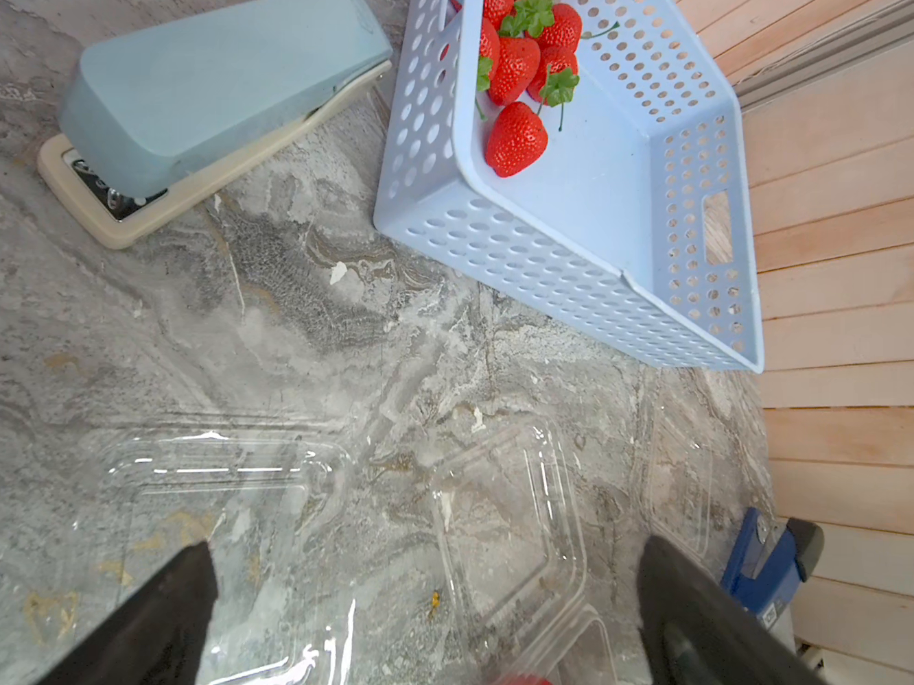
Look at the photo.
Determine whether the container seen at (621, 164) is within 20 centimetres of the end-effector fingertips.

no

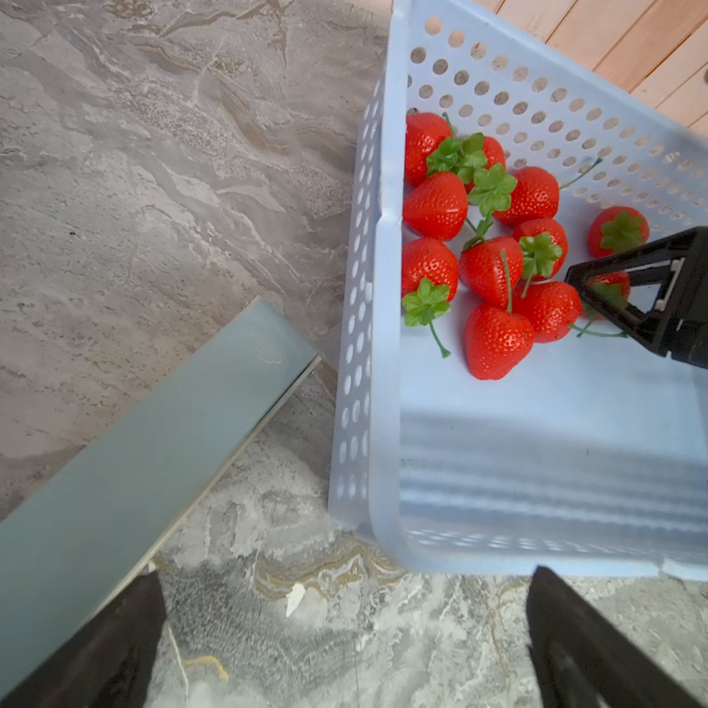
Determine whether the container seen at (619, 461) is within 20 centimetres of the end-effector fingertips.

no

